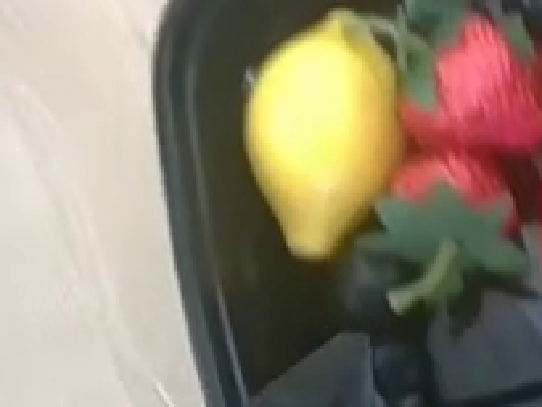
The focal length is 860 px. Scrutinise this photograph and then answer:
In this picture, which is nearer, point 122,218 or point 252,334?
point 252,334

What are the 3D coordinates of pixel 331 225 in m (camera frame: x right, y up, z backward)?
(0.016, -0.006, -0.219)

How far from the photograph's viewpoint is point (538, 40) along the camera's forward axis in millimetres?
227

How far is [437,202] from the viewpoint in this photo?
202mm

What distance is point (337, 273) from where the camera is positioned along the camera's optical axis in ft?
0.735

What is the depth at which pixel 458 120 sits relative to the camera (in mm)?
198

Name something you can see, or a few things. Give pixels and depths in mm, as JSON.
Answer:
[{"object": "yellow lemon", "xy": [323, 128], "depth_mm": 215}]

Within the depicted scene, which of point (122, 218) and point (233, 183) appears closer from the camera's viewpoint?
point (233, 183)

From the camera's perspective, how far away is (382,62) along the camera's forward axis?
21.8 cm

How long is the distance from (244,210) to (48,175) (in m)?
0.087

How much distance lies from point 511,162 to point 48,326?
14.4 cm

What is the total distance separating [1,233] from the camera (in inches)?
11.15

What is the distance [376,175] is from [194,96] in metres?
0.049

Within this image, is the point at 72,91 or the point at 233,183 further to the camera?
the point at 72,91

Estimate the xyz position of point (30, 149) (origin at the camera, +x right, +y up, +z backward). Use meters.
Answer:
(-0.072, 0.016, -0.290)

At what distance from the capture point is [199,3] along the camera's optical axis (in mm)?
227

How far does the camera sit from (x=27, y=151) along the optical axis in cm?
29.0
